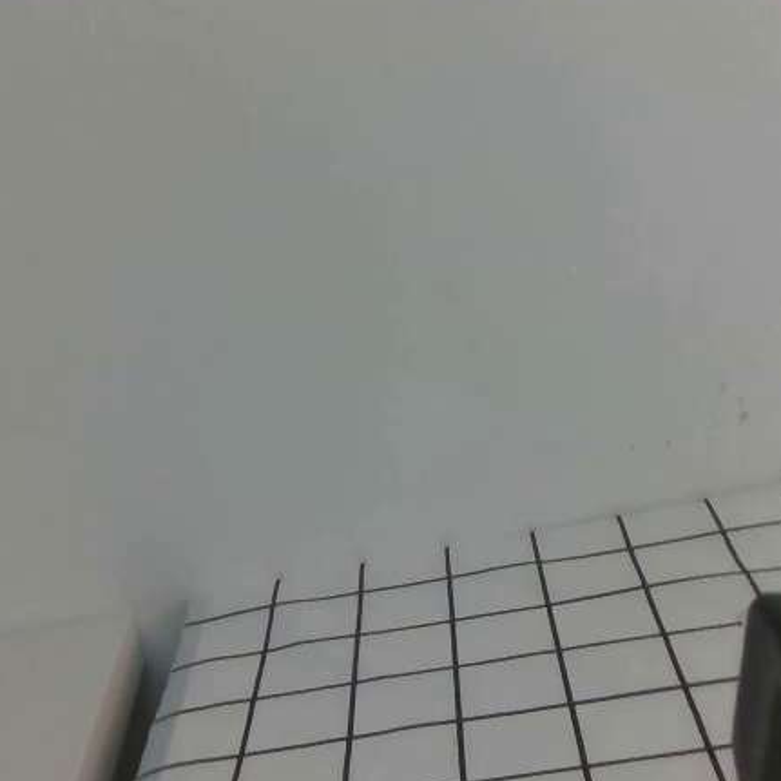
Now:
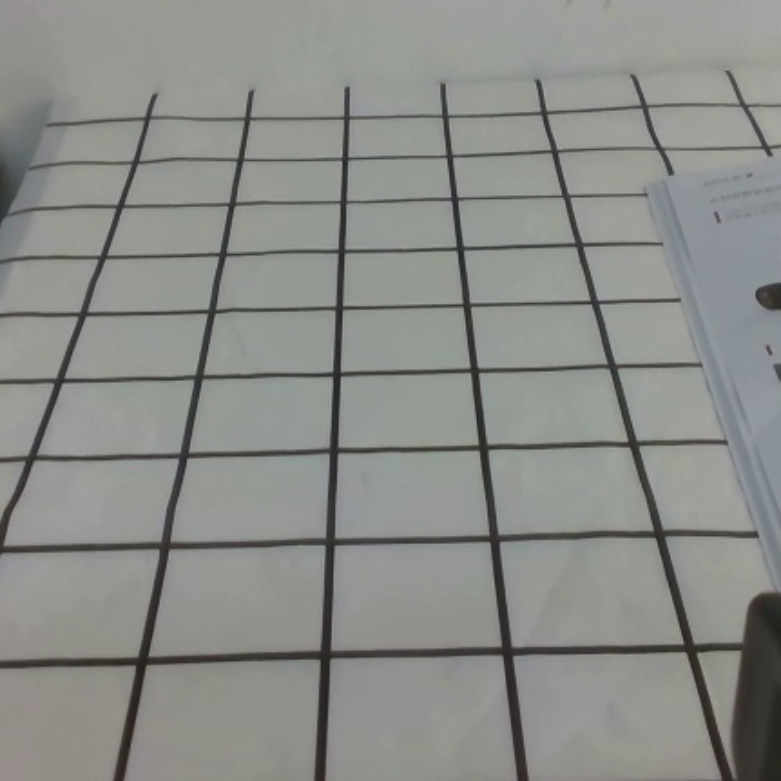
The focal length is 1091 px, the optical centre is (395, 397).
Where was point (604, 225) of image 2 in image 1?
[705, 660]
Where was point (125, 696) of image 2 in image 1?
out of view
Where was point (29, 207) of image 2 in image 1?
[173, 711]
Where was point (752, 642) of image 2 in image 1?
on the gripper
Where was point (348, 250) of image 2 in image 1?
[465, 719]
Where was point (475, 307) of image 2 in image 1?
[593, 766]
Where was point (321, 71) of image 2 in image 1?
[421, 538]
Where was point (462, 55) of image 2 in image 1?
[545, 506]
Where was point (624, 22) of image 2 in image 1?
[686, 458]
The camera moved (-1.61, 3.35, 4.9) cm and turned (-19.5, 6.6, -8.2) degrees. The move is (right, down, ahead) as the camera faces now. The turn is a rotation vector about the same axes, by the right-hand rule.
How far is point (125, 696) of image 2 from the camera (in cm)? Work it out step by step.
Same point in image 1: out of view, so can't triangulate
Depth by eye ≈ 30.3 cm
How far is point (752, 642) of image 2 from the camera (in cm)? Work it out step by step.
Same point in image 1: it moves with the camera, so can't triangulate
Depth by eye ≈ 10.9 cm
